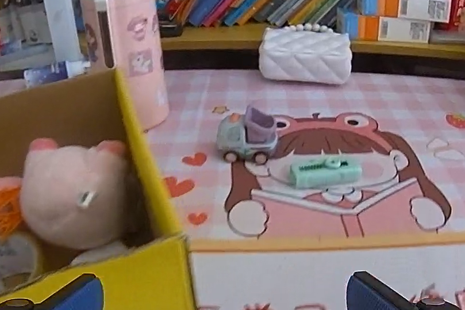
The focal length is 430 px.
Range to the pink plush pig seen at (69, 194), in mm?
about 255 millimetres
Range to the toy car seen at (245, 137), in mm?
about 416 millimetres
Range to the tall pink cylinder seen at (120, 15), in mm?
about 406 millimetres
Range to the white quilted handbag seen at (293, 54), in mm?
about 542 millimetres
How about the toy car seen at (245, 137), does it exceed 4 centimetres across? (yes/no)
yes
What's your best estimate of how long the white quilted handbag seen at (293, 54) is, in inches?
about 4.8 inches
